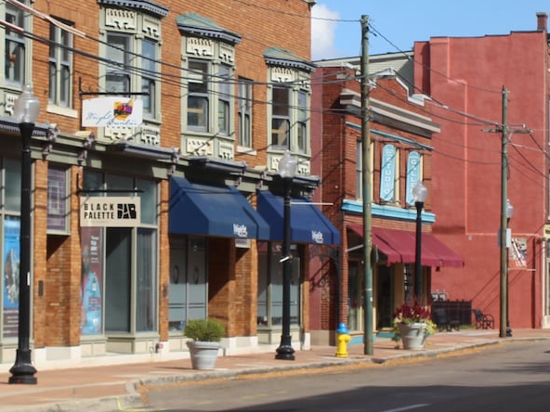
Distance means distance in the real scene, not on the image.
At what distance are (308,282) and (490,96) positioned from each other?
24.9 m

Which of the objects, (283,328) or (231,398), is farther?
(283,328)

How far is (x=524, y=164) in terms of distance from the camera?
6633cm

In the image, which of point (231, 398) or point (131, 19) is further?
point (131, 19)

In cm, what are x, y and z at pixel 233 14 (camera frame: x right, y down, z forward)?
(-110, -511, 3895)

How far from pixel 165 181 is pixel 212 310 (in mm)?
5097

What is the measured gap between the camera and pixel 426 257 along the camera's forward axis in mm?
51720

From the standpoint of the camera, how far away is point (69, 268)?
102 ft

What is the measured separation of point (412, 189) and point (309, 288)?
955 centimetres

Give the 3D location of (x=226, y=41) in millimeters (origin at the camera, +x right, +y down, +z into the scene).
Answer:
(-1251, -4230, 37527)

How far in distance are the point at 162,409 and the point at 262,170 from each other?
59.9 feet

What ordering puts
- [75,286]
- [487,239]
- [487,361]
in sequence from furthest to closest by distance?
[487,239] → [487,361] → [75,286]

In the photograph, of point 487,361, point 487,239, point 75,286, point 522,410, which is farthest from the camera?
point 487,239

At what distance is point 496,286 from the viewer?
208 ft

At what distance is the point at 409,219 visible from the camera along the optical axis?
53.4 m

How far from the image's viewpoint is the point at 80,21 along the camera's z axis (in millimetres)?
31515

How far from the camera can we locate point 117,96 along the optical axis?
1210 inches

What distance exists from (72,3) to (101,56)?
1.69m

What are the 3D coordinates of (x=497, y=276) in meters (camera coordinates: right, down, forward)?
(9.47, 2.98, 63.51)

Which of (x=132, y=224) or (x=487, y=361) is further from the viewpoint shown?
(x=487, y=361)

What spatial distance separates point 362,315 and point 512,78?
25170mm

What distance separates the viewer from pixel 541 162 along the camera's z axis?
66938mm

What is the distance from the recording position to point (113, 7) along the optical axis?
108ft
